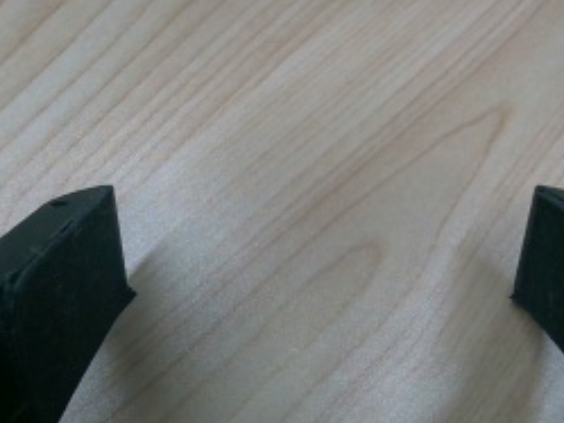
Is the spot at (186, 197) at less than 3 inches from the camera?
No
How far off is the spot at (286, 288) from whoever took this picture? Answer in inches.
3.9 inches
Please tell me the depth of the spot at (383, 150) as seen from the camera. Answer in inches.
4.5 inches
Length of the straight line joining the spot at (392, 55) and the spot at (286, 288)? Answer in inches.
2.7 inches
I need to know if the spot at (161, 14) is closer than 8.5 inches to the camera.
Yes
Where along the depth axis is the spot at (193, 53), counting from the camera? Answer in inches.
5.0 inches
